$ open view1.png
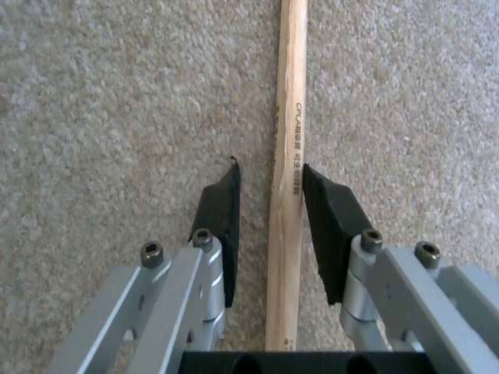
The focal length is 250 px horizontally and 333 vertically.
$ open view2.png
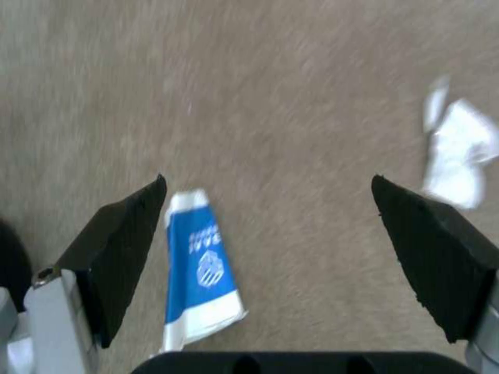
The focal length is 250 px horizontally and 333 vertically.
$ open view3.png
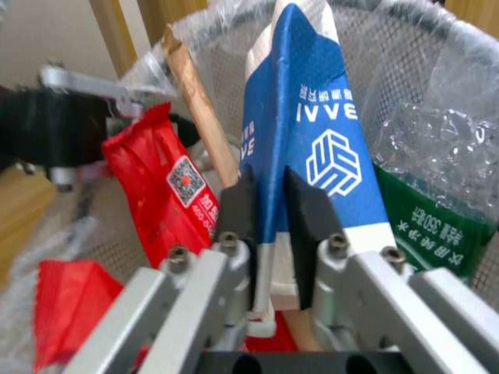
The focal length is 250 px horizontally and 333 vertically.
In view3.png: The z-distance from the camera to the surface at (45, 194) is 52 centimetres.
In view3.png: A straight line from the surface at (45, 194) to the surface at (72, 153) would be 49 centimetres long.
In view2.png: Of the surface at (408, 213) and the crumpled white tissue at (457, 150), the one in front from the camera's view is the surface at (408, 213).
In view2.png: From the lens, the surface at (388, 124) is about 28 centimetres away.
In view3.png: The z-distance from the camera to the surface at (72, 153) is 15 centimetres.
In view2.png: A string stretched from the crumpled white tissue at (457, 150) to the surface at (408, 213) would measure 22 centimetres.
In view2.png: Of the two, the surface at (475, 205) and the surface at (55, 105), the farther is the surface at (55, 105).
